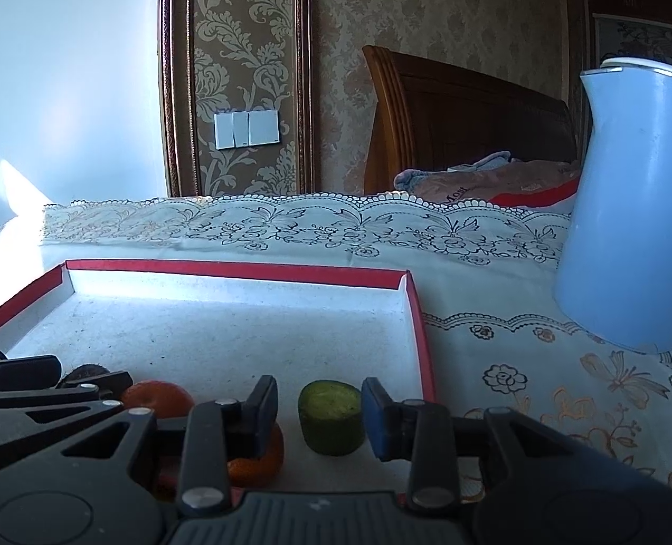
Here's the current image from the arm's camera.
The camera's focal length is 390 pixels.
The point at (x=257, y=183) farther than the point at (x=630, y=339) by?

Roughly 732 millimeters

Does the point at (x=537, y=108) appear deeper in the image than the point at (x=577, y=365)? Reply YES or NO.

YES

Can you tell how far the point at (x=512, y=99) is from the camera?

Roughly 1581 millimeters

